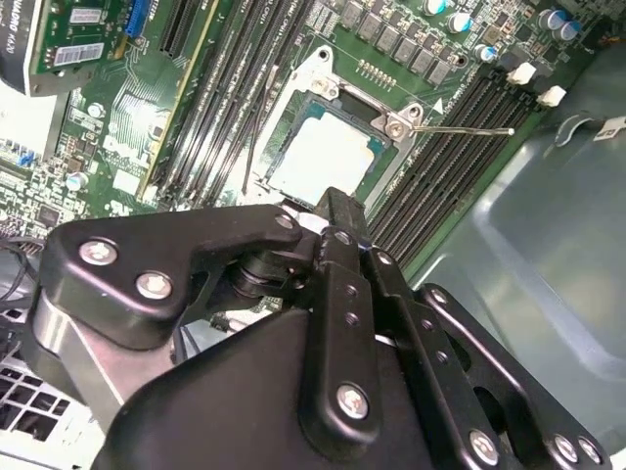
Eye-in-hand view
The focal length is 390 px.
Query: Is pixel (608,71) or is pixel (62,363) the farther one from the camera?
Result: pixel (608,71)
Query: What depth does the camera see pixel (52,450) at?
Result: 225 millimetres
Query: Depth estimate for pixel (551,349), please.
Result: 150 millimetres
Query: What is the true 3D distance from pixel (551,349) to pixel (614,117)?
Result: 108 millimetres
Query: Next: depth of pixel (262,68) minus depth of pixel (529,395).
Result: 106 millimetres
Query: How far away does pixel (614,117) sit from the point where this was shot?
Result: 172 millimetres
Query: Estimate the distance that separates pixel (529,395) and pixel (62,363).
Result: 103 millimetres
